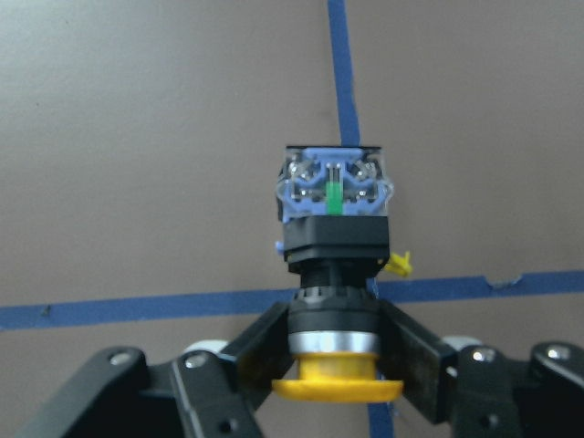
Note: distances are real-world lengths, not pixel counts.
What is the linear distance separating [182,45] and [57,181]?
9.5 centimetres

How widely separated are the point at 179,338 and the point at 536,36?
0.795 ft

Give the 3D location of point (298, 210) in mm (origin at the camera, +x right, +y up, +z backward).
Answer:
(0, 2, -133)

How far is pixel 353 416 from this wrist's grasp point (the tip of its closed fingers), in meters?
0.044

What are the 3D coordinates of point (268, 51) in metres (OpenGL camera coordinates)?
(-0.016, 0.088, -0.228)

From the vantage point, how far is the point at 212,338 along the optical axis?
7.07 inches

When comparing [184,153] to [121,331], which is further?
[184,153]

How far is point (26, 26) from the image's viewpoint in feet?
0.756

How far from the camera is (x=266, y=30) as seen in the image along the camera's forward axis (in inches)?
9.14

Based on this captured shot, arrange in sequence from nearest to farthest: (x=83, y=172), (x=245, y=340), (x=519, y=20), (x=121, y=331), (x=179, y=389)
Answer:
(x=179, y=389) < (x=245, y=340) < (x=121, y=331) < (x=83, y=172) < (x=519, y=20)

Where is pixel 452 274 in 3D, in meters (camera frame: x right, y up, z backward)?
(0.068, -0.025, -0.190)

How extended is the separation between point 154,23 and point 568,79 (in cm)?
22.5

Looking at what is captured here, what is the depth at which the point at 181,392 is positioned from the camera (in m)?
0.092

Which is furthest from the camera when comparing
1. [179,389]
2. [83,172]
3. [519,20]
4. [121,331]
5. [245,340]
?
[519,20]

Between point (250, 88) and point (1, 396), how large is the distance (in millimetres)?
175

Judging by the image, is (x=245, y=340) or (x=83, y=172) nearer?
(x=245, y=340)

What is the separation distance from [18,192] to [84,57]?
79 millimetres

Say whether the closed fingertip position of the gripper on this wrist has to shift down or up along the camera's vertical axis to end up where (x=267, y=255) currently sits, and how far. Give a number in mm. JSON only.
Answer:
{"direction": "up", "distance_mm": 21}

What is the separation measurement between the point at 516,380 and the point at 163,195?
16.0cm

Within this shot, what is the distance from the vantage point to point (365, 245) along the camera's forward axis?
0.419 feet

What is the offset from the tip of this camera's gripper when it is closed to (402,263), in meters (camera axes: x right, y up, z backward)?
(0.026, 0.022, 0.004)

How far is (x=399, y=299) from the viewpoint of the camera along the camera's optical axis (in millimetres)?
186

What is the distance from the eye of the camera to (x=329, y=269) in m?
0.128

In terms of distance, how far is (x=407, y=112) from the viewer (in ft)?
0.712

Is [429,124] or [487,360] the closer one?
[487,360]

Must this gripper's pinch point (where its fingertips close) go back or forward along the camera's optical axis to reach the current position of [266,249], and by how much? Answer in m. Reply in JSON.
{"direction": "forward", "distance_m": 0.033}

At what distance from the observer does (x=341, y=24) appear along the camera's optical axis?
235mm
